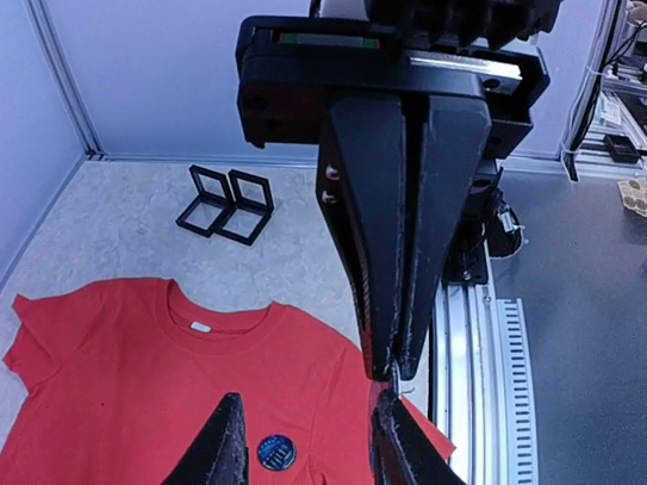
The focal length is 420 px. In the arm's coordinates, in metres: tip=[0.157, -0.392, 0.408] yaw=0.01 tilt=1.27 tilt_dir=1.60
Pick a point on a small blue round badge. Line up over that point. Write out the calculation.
Small blue round badge: pixel (275, 453)
Where the gripper would land: below the image
Offset right in the image ≈ -0.065 m
Offset up in the image ≈ 0.073 m
Image right, in the arm's axes = (cos(yaw), sin(yaw)) = (cos(0.01), sin(0.01)) = (1.000, 0.010)
Image up, in the arm's axes = (-sin(yaw), cos(yaw)) = (-0.010, 1.000)
Move = offset right × image right + offset up × image up = -0.065 × (1.000, 0.010) + 0.073 × (-0.010, 1.000) = (-0.066, 0.072) m
New position = tip + move = (0.157, -0.392) + (-0.066, 0.072) = (0.091, -0.320) m
Distance to move = √((-0.066)² + 0.072²) = 0.098 m
Lined up already (within 0.02 m)? 0.098 ≥ 0.02, so no
